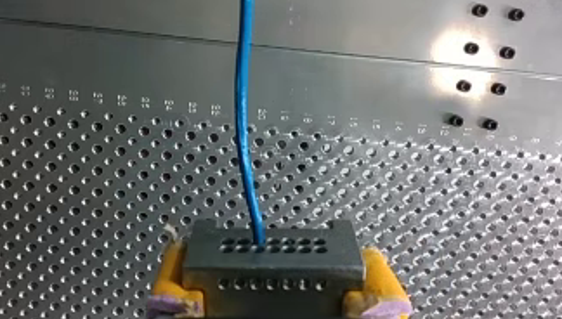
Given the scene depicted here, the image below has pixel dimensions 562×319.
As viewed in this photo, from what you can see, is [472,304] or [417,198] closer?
[417,198]

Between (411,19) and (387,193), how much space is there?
14.9cm

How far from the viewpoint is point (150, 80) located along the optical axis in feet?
1.444

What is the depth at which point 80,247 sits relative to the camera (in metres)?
0.477

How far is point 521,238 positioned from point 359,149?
177 mm

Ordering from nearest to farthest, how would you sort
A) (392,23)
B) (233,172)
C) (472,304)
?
(392,23) < (233,172) < (472,304)

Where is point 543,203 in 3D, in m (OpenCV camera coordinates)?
(0.238, 0.040, 0.480)

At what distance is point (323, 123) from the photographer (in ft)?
1.490

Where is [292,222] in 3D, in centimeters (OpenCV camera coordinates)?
(1.0, 5.8, 47.9)

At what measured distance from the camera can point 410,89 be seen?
1.471 ft

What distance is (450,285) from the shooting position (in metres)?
0.500

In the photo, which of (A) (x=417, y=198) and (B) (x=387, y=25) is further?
(A) (x=417, y=198)

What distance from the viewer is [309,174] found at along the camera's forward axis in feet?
1.529

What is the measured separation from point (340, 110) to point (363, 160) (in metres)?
0.050

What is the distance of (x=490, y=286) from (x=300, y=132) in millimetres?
238

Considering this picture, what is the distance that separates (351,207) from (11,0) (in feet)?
1.089

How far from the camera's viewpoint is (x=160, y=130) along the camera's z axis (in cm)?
45.1

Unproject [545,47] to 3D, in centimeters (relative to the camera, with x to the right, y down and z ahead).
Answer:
(21.8, -9.2, 44.3)

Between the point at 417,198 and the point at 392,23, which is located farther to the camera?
the point at 417,198

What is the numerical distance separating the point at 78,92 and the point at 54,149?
56 millimetres

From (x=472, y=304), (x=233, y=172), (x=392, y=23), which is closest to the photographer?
(x=392, y=23)

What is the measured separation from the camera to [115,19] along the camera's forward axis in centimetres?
42.6

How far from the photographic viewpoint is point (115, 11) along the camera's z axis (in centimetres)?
42.4
